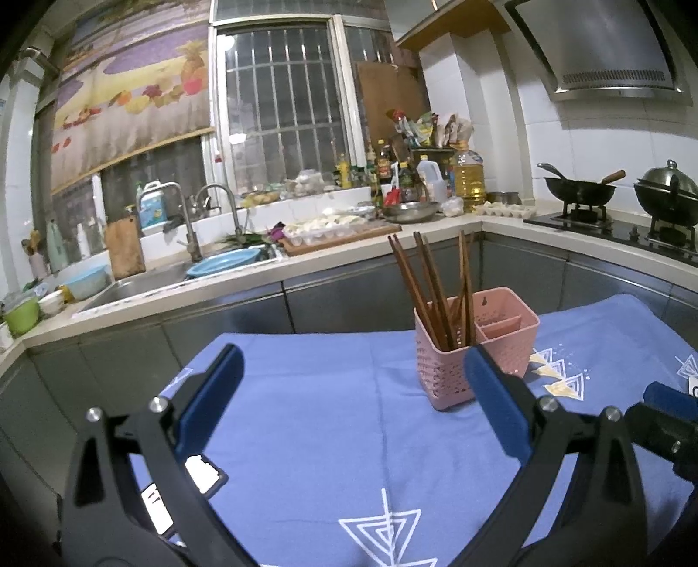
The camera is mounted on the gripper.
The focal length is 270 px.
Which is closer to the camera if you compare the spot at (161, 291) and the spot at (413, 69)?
The spot at (161, 291).
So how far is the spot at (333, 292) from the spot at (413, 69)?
60.1 inches.
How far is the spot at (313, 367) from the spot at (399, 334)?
7.0 inches.
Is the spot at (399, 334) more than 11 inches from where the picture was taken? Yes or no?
Yes.
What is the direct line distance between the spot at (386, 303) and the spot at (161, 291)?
27.4 inches.
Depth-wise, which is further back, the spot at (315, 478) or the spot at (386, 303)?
The spot at (386, 303).
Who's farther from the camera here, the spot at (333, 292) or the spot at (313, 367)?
The spot at (333, 292).
